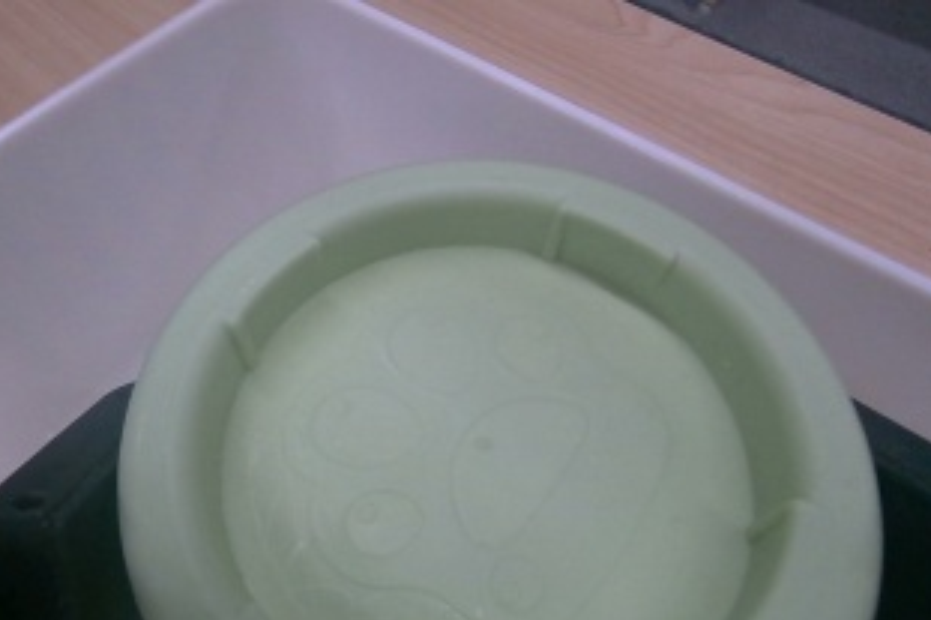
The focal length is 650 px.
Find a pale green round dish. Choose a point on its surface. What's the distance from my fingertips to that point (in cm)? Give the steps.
Where the fingertips would meet: at (460, 396), depth ~ 11.2 cm
Pale green round dish: at (501, 495), depth ~ 7.0 cm
Forward = object depth - fingertip depth = 7.0 - 11.2 = -4.2 cm
Right of the fingertips ~ 0.1 cm
Down from the fingertips ~ 0.8 cm
Straight-line distance = sqrt(forward**2 + right**2 + down**2) = sqrt((-4.2)**2 + 0.1**2 + 0.8**2) = 4.3 cm
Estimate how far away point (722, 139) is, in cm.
26.9
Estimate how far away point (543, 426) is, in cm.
7.4
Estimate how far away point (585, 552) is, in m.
0.067
